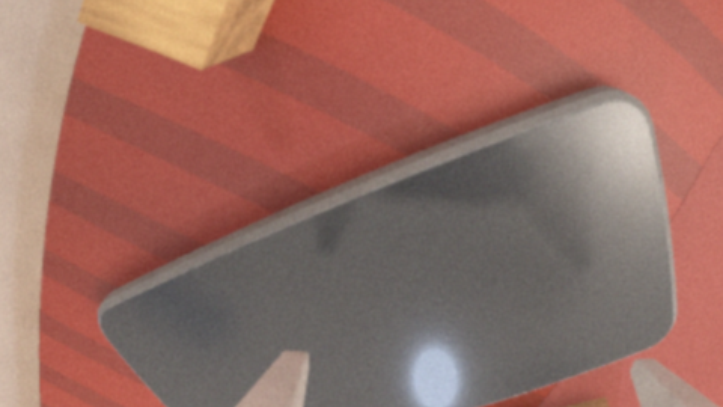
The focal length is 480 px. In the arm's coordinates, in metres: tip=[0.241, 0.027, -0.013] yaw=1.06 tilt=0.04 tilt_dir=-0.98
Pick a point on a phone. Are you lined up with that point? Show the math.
Phone: at (424, 279)
Where the gripper would land: (469, 301)
Error right in the picture ~ -0.011 m
Error up in the picture ~ 0.006 m
Picture right, in the arm's axes = (cos(yaw), sin(yaw)) = (cos(1.06), sin(1.06)) = (0.489, 0.872)
Picture up, in the arm's axes = (-sin(yaw), cos(yaw)) = (-0.872, 0.489)
Move = error right * picture right + error up * picture up = -0.011 * (0.489, 0.872) + 0.006 * (-0.872, 0.489) = (-0.011, -0.007) m
Goal = tip + move = (0.241, 0.027) + (-0.011, -0.007) = (0.230, 0.020) m
Length of the move = sqrt((-0.011)**2 + (-0.007)**2) = 0.013 m
Lined up (within 0.02 m)? 0.013 < 0.02, so yes
